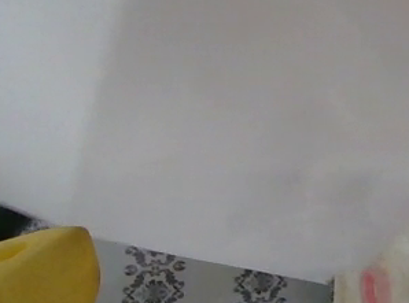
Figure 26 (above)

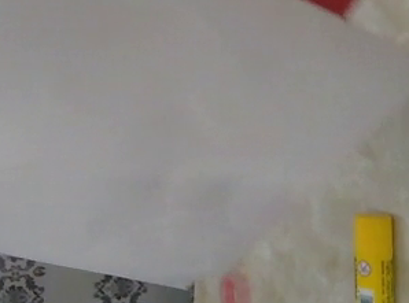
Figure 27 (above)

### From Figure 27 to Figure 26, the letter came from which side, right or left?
left

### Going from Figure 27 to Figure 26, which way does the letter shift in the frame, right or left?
right

